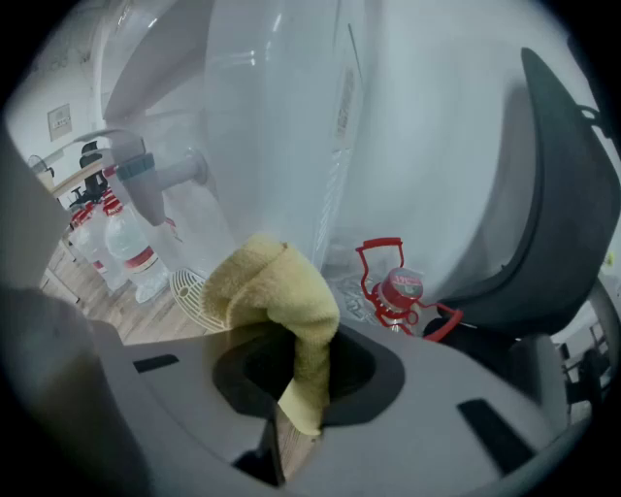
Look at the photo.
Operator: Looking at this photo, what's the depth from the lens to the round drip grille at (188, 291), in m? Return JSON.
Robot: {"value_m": 0.200}
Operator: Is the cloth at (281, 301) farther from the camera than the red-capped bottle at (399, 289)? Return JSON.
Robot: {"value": false}
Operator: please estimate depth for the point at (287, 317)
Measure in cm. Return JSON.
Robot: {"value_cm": 7.9}
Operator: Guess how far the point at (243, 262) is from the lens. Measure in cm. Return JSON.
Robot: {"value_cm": 7.9}
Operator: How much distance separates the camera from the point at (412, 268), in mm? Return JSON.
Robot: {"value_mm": 351}
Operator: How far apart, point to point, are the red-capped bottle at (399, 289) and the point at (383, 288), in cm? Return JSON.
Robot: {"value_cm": 2.8}
